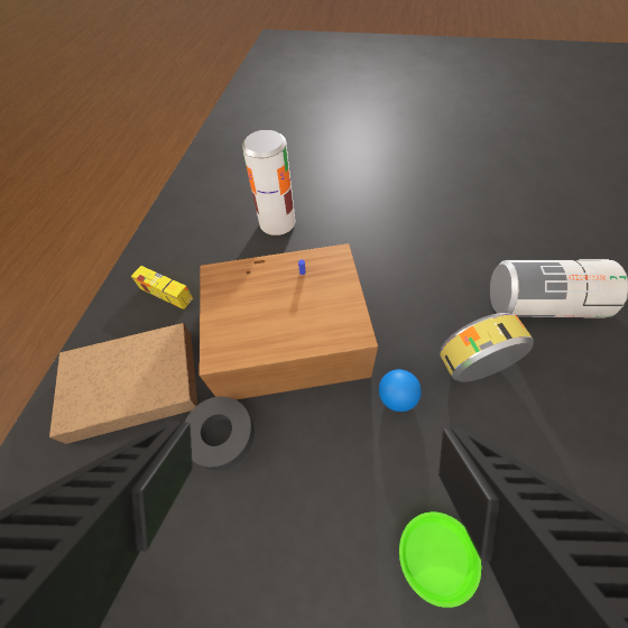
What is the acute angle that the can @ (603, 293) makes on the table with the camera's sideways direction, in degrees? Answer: 2
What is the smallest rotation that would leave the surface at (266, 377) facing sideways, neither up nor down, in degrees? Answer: 0
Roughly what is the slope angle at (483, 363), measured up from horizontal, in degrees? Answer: 90
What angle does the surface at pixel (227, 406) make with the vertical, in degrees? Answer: 90
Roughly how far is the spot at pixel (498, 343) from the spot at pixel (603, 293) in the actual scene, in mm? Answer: 159
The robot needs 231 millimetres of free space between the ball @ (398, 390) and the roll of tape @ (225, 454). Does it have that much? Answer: Nope.
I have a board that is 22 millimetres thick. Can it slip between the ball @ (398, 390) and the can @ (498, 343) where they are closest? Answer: Yep.
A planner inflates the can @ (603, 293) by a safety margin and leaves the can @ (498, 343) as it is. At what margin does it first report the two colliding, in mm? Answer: 24
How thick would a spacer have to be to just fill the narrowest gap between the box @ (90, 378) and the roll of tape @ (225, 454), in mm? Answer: 5
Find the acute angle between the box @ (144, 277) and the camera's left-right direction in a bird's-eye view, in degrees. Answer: 28
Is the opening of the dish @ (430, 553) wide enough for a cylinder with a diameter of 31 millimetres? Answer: Yep.
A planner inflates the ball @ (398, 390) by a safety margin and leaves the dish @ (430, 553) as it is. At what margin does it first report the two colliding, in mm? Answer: 91
